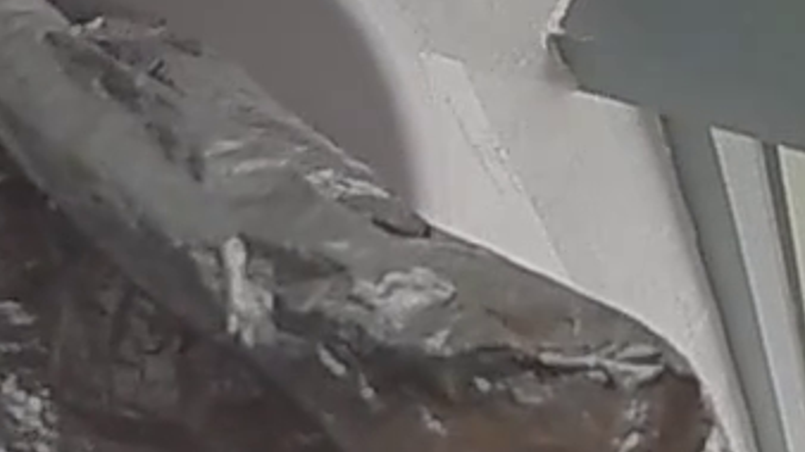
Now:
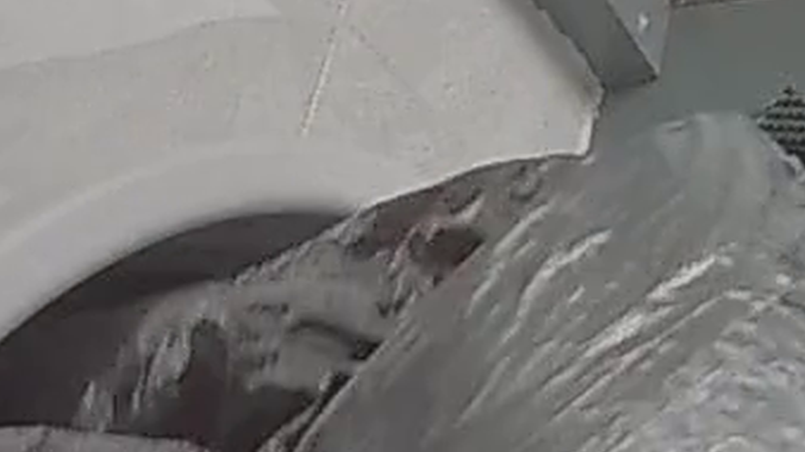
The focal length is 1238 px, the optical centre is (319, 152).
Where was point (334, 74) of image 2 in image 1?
out of view
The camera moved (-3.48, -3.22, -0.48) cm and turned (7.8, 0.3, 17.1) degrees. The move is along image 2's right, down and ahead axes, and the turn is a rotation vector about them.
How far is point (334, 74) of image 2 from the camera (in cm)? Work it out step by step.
In image 1: out of view, so can't triangulate
Depth by eye ≈ 58.7 cm
